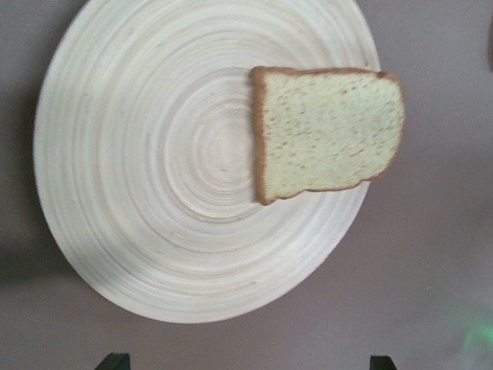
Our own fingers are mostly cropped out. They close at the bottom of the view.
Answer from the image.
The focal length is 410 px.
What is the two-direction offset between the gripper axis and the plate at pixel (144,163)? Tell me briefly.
Shift 87mm left and 85mm up.
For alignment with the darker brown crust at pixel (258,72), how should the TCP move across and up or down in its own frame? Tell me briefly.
It's 4mm left and 156mm up in the gripper's frame.
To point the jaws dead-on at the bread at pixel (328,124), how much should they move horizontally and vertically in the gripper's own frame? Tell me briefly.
Move 55mm right and 120mm up.
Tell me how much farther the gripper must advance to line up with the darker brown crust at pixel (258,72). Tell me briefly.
Still 167mm.
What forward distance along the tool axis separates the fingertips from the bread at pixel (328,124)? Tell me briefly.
Something like 200mm.
